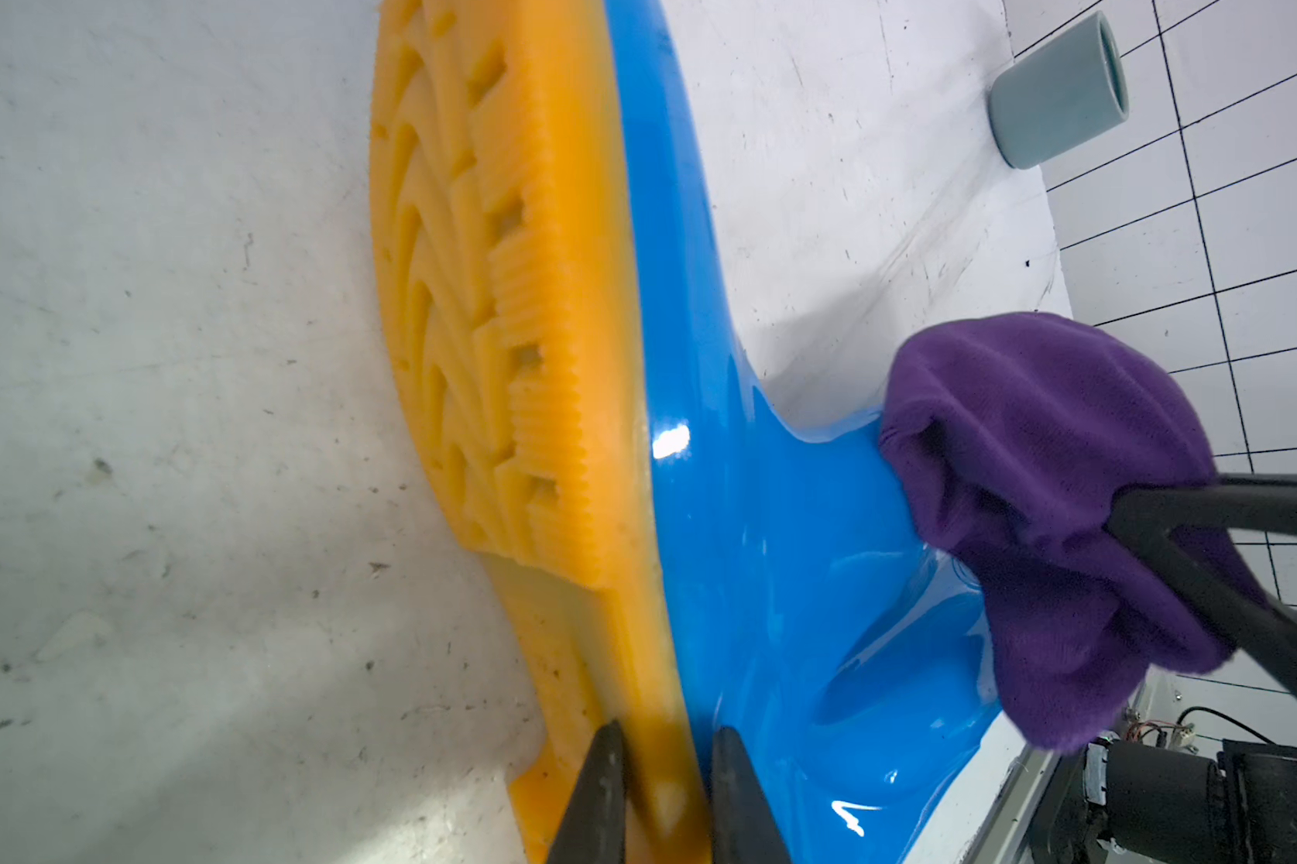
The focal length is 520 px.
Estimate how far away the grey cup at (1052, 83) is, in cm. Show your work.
Physical span ≈ 7.6 cm
Endpoints: (1035, 49), (1082, 143)
Apparent span = sqrt((1082 - 1035)^2 + (143 - 49)^2) = 105 px
Depth = focal length * physical span / apparent span = 520 * 7.6 / 105 = 37.6 cm
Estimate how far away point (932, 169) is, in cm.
33.8
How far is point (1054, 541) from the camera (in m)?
0.168
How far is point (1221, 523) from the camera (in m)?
0.152
